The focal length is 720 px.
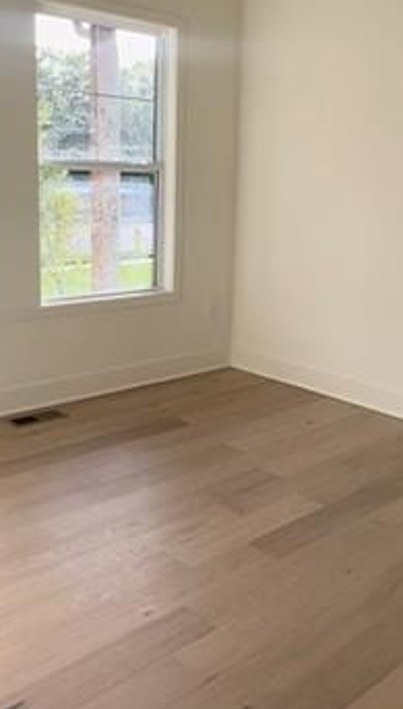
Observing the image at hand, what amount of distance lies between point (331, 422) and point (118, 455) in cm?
113

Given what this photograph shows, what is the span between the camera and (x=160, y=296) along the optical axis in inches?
172

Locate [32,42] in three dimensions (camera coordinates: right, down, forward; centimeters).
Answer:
(-82, -154, 350)

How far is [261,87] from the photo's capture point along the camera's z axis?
4.28m

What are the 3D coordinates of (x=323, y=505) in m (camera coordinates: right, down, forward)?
(0.49, 0.58, 2.82)

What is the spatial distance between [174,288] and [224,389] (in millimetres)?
700

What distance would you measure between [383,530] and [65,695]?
1.27 meters

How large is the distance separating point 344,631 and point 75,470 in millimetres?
1500

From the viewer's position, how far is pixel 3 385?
3.84 m

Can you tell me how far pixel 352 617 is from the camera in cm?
213

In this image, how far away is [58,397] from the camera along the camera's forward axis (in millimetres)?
4064

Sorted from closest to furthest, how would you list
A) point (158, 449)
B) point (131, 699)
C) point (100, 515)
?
point (131, 699)
point (100, 515)
point (158, 449)

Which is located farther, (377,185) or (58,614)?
(377,185)

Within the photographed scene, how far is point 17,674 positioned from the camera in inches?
77.1

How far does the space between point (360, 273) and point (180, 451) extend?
145 cm

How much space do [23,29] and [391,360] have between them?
8.28ft

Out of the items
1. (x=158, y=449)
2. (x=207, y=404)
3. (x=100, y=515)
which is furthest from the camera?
(x=207, y=404)

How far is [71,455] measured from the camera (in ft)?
11.0

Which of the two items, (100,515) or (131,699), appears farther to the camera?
(100,515)

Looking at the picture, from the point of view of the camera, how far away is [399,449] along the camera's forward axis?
3.38 m

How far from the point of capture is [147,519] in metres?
2.74

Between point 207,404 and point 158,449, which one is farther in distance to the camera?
point 207,404

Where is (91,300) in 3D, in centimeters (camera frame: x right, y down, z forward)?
(-60, -31, 409)
